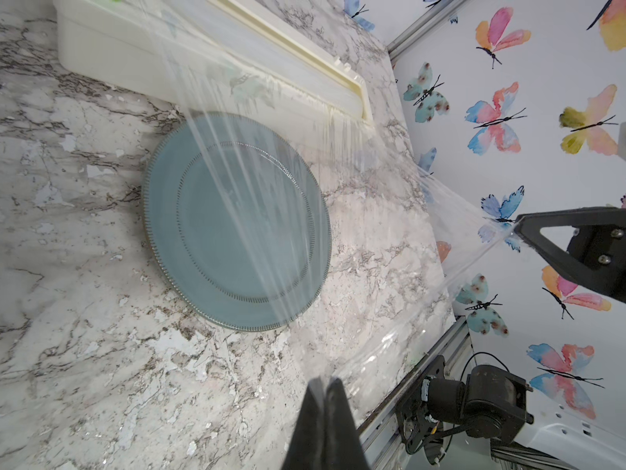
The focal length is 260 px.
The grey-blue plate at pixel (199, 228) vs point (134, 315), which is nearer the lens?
Point (134, 315)

